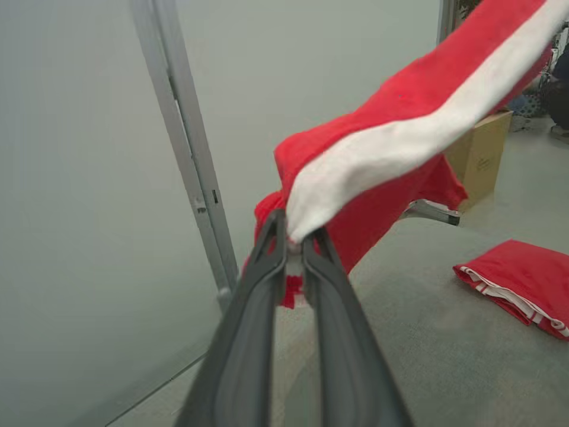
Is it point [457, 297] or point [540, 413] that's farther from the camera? point [457, 297]
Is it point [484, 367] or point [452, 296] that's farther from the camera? point [452, 296]
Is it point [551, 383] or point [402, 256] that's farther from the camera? point [402, 256]
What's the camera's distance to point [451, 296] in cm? 44.9
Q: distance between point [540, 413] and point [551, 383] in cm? 4.5
